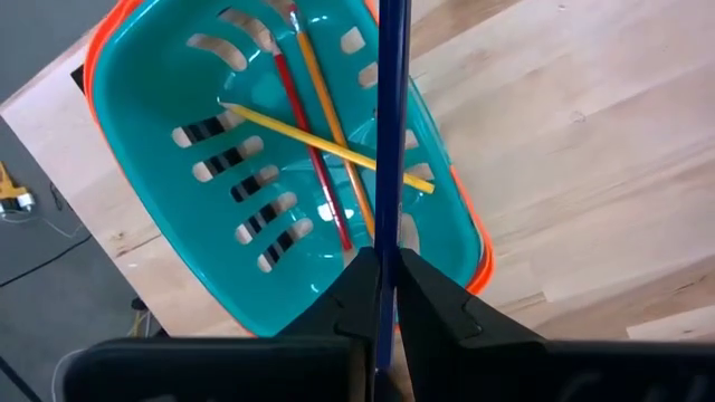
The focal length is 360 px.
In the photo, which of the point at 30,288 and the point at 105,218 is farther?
the point at 30,288

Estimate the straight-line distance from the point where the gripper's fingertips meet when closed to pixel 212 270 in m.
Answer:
0.149

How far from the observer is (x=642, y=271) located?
0.275m

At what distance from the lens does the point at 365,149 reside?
275 mm

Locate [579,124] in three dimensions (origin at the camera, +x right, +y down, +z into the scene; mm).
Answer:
(151, -55, 247)

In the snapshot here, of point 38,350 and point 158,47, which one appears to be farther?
point 38,350

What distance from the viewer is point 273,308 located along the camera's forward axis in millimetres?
243

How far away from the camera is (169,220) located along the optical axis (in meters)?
0.209

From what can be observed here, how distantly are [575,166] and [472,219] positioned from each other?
0.129m

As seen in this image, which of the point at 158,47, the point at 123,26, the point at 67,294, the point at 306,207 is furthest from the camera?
the point at 67,294

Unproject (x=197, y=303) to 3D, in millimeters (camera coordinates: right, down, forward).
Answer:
(-163, 99, 361)

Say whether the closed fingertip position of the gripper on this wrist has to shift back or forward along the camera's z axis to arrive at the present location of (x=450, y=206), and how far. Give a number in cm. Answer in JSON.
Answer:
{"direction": "forward", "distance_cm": 6.9}

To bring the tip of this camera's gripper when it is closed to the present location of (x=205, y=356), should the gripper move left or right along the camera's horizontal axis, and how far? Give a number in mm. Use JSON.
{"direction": "left", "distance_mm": 25}

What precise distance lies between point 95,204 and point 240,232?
18.7 cm

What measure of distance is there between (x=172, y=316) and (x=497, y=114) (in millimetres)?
362

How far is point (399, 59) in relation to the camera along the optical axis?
0.086 metres

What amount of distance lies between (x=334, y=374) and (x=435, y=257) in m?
0.202

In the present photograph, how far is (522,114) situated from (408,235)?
0.122m

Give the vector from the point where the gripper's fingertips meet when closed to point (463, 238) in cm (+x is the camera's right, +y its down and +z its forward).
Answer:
(4.3, -0.2, 7.6)

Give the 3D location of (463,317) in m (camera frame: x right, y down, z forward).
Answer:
(0.019, 0.021, 0.066)

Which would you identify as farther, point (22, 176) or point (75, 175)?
point (22, 176)

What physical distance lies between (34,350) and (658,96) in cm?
227.2

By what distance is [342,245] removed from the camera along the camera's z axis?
1.002 feet

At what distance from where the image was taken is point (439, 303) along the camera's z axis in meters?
0.072

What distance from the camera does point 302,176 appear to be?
0.292m

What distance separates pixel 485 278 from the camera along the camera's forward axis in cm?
20.5

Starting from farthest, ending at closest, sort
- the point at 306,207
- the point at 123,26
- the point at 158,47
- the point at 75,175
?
the point at 75,175, the point at 306,207, the point at 158,47, the point at 123,26
